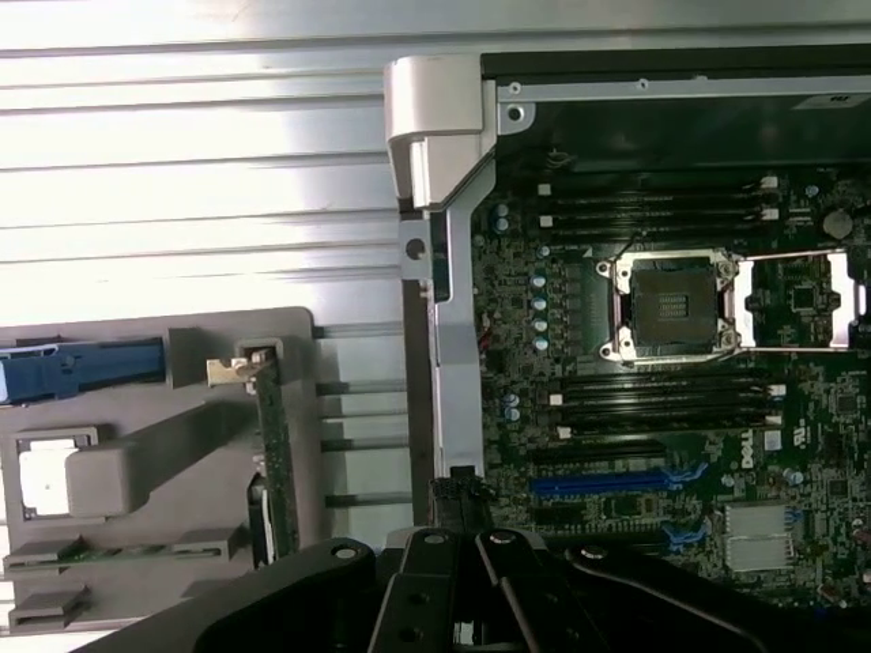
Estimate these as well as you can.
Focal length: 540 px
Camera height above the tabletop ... 36.8 cm
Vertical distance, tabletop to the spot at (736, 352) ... 1.5 cm
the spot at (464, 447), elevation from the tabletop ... 16.3 cm
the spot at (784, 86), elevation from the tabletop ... 16.1 cm
